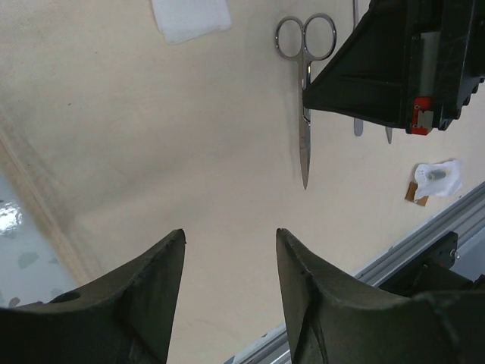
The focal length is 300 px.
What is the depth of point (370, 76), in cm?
17.2
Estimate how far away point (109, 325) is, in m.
0.06
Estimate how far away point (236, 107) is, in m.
0.22
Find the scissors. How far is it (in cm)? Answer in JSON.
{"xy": [304, 57], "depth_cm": 24.0}
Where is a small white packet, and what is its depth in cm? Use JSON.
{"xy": [438, 180], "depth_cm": 40.1}
